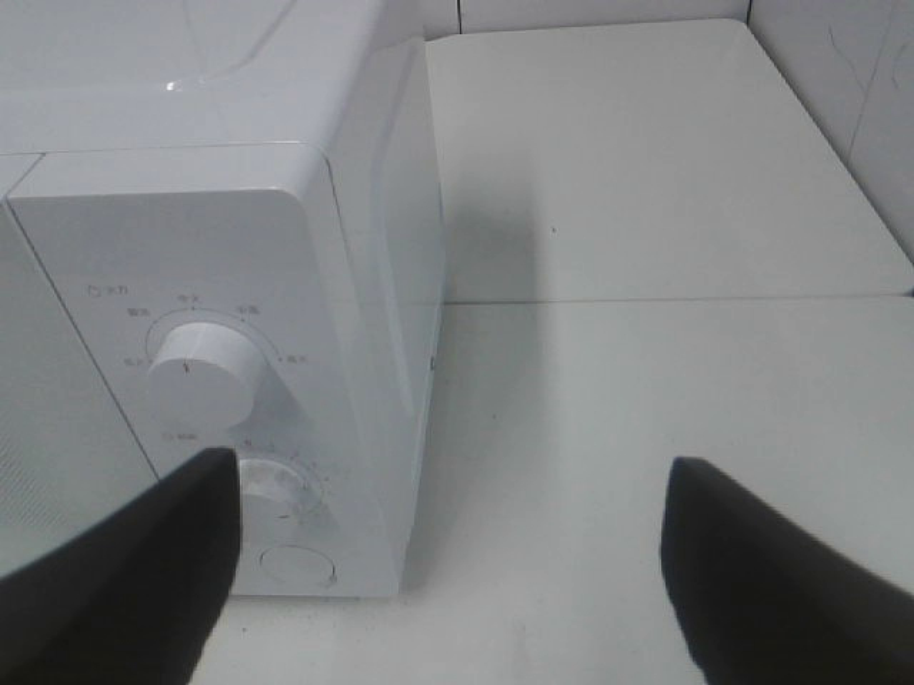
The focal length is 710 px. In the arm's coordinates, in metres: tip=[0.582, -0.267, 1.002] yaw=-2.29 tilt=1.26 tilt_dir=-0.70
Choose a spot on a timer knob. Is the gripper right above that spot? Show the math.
Timer knob: at (207, 370)
Spot straight below the gripper: below the picture
Error right in the picture ≈ -0.083 m
Error up in the picture ≈ 0.099 m
Picture right, in the arm's axes = (cos(yaw), sin(yaw)) = (cos(-2.29), sin(-2.29)) = (-0.659, -0.752)
Picture up, in the arm's axes = (-sin(yaw), cos(yaw)) = (0.752, -0.659)
Move = error right × picture right + error up × picture up = -0.083 × (-0.659, -0.752) + 0.099 × (0.752, -0.659) = (0.129, -0.003) m
New position = tip + move = (0.582, -0.267) + (0.129, -0.003) = (0.711, -0.270) m
Length of the move = √(0.129² + (-0.003)²) = 0.129 m
Lined up (within 0.02 m)? 0.129 ≥ 0.02, so no
